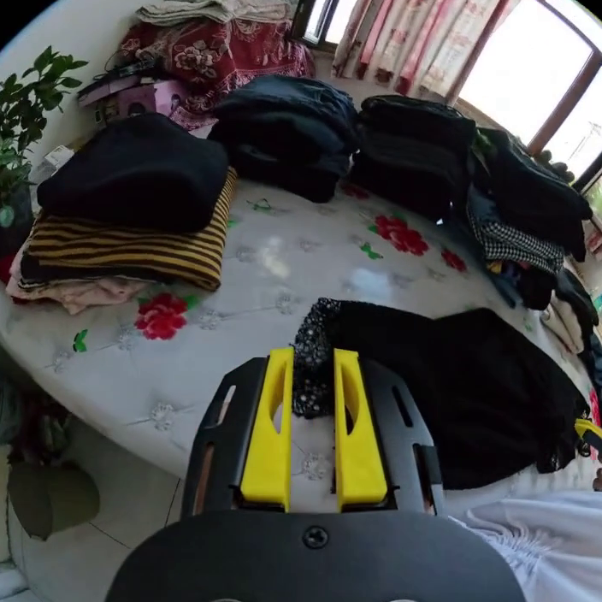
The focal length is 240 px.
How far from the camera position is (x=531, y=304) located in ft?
2.082

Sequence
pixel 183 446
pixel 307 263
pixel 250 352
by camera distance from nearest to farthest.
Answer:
pixel 183 446 < pixel 250 352 < pixel 307 263

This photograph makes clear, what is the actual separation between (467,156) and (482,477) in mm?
853

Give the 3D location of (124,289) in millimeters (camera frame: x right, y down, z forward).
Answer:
(-313, -35, 369)

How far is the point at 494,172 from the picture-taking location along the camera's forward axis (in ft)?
1.654

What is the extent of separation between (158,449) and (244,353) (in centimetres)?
19.7

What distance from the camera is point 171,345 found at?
0.352 m

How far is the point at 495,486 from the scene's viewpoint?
0.910ft

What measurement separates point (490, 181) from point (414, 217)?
290mm

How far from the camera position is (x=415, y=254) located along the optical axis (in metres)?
0.637

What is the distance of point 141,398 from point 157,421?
1.75 inches

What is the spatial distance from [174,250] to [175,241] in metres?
0.021

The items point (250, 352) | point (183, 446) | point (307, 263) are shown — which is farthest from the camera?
point (307, 263)

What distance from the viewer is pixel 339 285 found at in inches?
19.68

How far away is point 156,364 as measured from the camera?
328mm

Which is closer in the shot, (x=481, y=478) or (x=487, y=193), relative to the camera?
(x=481, y=478)

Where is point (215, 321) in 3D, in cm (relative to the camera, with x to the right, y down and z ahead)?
(-14.5, 3.0, 39.4)

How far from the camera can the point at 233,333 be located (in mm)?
388

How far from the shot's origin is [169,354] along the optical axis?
342 millimetres

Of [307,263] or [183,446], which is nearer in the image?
[183,446]

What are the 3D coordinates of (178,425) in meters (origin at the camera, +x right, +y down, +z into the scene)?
(-0.176, 0.164, 0.282)

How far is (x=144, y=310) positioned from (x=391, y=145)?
754 millimetres

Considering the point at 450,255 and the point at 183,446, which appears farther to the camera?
the point at 450,255
